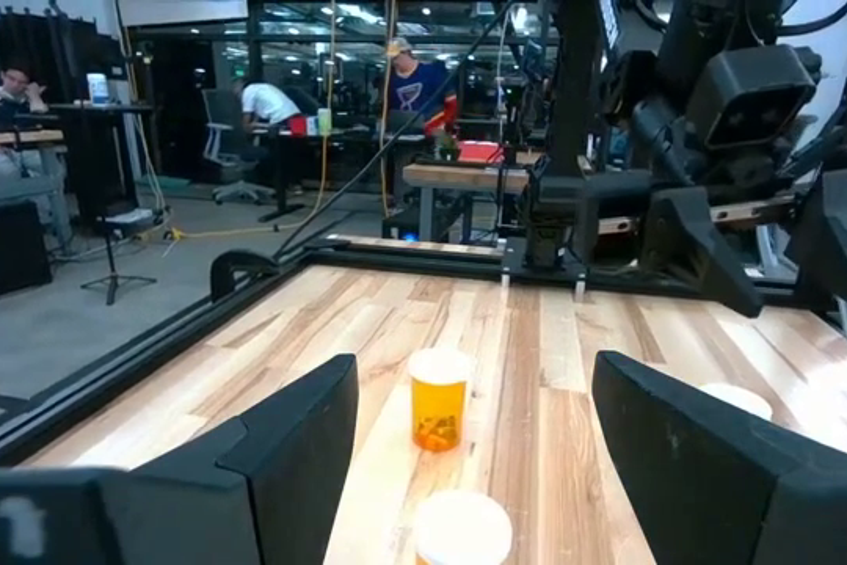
Distance of the amber pill bottle at [438, 399] from the lens?
(A) 0.367 m (B) 0.577 m
(A) 0.367 m
how far left-right is the amber pill bottle at [438, 399] relative to the hand
0.009 m left
In the end effector frame, what up/down move lines me up with the amber pill bottle at [438, 399]?
(A) 0.145 m down (B) 0.145 m up
(A) 0.145 m down
